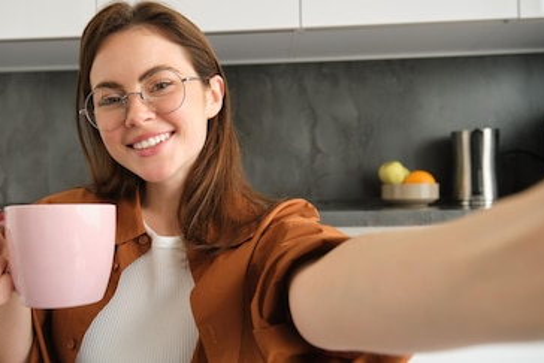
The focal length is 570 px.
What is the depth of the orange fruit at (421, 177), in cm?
179.8
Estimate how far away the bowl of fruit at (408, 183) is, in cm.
178.4
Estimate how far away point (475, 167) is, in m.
1.883
